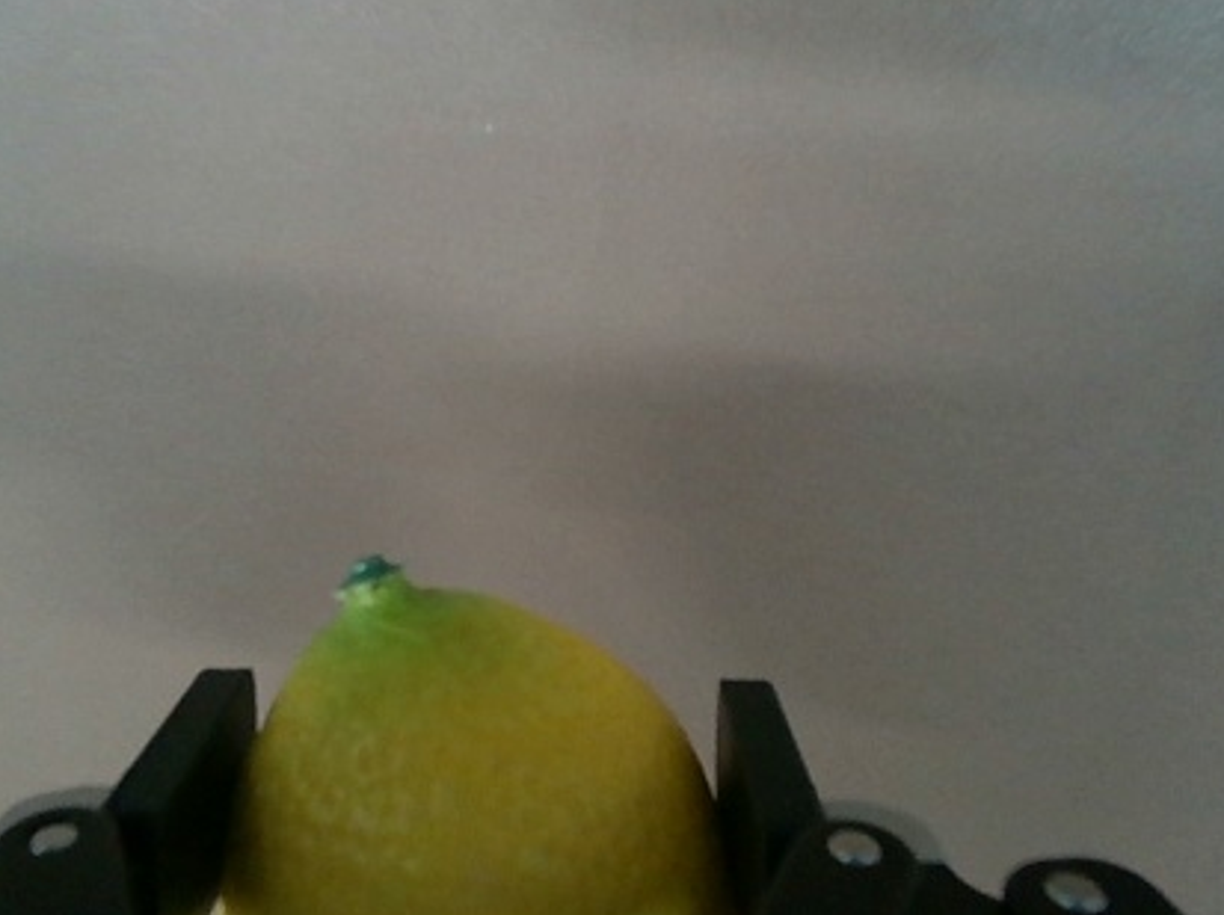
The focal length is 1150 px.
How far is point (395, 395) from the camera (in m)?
0.245
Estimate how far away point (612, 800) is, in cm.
12.1
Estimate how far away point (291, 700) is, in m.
0.134
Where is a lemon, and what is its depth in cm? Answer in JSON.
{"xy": [472, 830], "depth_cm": 11.5}
